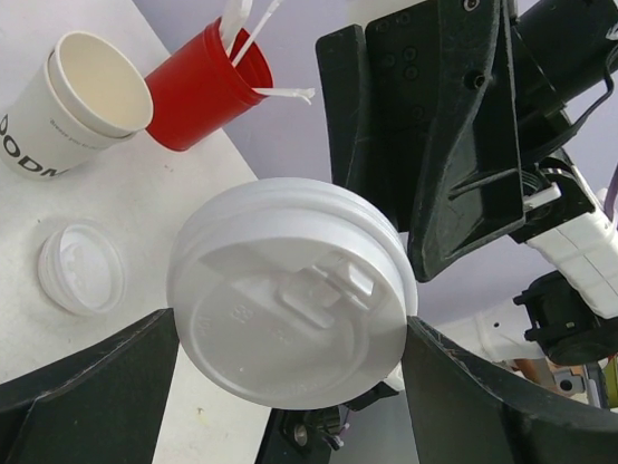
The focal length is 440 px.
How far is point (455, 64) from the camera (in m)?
0.17
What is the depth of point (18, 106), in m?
0.36
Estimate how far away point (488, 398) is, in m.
0.08
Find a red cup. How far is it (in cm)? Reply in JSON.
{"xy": [199, 93], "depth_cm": 52.9}
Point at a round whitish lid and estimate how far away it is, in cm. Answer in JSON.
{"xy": [288, 297], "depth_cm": 13.5}
